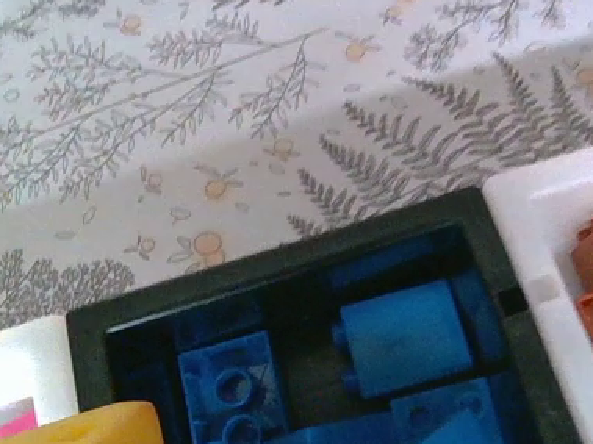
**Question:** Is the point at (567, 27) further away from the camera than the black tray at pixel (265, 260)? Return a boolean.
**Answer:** true

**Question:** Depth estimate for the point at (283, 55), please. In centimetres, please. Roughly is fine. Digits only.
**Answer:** 28

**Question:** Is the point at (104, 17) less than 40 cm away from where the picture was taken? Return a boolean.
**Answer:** true

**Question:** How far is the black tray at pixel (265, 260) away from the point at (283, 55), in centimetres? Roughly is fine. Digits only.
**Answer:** 14

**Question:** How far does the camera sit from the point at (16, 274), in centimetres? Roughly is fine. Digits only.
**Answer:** 27

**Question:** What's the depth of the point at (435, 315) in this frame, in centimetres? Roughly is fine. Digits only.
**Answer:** 20

